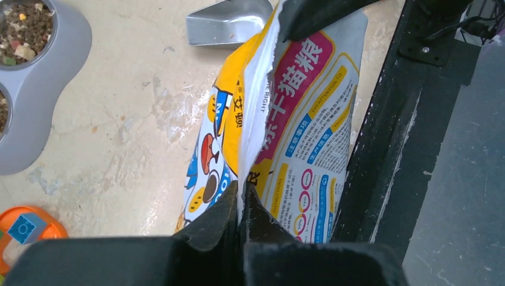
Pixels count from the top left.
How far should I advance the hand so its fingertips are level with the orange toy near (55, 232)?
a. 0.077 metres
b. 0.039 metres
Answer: a
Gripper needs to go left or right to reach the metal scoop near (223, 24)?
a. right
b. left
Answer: b
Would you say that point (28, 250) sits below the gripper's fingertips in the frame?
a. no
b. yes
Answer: b
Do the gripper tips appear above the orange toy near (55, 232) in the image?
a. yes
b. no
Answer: a
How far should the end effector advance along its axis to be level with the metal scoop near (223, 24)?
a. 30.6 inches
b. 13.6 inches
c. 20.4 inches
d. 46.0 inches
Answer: b
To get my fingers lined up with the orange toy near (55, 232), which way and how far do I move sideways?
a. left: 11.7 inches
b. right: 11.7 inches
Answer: a
